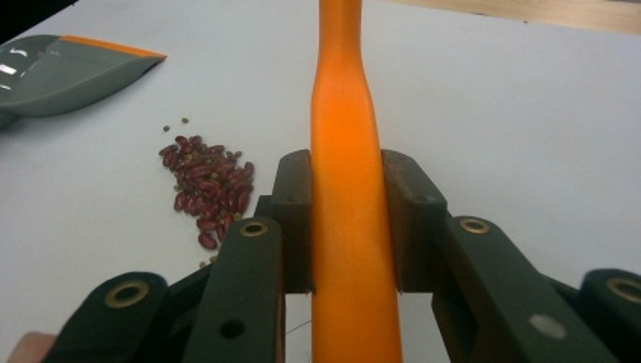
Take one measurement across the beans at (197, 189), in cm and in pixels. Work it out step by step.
Actual span ≈ 6.4 cm
Endpoints: (176, 211), (236, 151)
Span in pixels = √((236 − 176)² + (211 − 151)²) = 85 px
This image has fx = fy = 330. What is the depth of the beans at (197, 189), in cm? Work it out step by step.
Distance from the camera = focal length × actual span / span in pixels = 330 × 6.4 / 85 = 24.8 cm
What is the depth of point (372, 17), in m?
0.36
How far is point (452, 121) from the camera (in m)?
0.26
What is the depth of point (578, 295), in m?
0.06
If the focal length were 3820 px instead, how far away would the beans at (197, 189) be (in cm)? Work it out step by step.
Distance from the camera = focal length × actual span / span in pixels = 3820 × 6.4 / 85 = 287.6 cm
